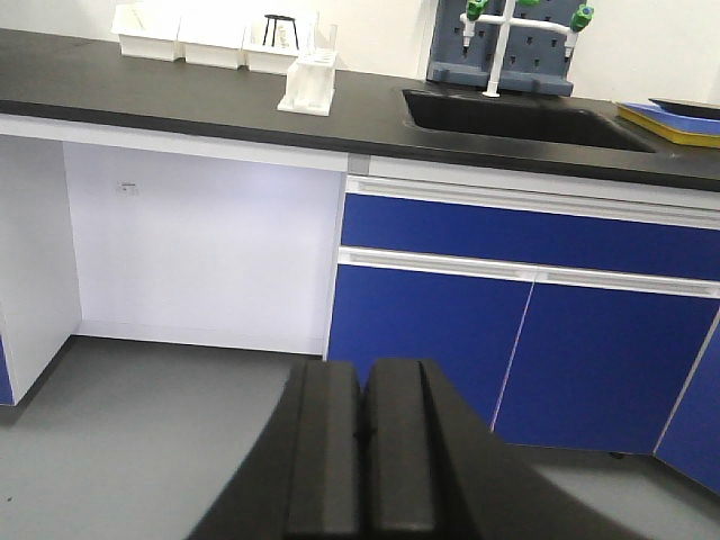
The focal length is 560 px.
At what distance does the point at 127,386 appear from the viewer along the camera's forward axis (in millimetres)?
1424

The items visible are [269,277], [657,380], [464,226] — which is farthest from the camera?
[269,277]

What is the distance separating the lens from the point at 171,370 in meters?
1.49

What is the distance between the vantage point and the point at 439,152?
0.97m

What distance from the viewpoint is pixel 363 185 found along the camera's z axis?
101.5 cm

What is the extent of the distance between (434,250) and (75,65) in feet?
2.90

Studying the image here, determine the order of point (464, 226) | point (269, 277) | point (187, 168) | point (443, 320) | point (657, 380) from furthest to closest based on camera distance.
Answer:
point (269, 277) > point (187, 168) > point (657, 380) > point (443, 320) > point (464, 226)

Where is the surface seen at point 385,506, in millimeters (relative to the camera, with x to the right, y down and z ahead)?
(4, 35, 78)

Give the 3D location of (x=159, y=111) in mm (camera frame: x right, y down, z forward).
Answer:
(-345, -243, 972)

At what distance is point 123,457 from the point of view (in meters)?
1.22

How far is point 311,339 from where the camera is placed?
5.170 ft

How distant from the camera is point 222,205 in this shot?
4.588 feet

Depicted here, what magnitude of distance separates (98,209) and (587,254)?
3.734 ft

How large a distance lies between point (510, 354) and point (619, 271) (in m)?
0.27

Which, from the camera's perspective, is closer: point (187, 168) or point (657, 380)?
point (657, 380)

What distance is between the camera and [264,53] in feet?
4.61

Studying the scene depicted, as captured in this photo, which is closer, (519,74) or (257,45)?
(257,45)

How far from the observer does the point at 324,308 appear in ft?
5.01

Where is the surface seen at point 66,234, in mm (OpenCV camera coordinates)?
(-727, -45, 1404)

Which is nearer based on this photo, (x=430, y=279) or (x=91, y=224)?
(x=430, y=279)

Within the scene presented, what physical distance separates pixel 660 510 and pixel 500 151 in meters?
0.90

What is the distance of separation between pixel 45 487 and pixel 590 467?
1.20m

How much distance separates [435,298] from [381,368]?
1.02 m
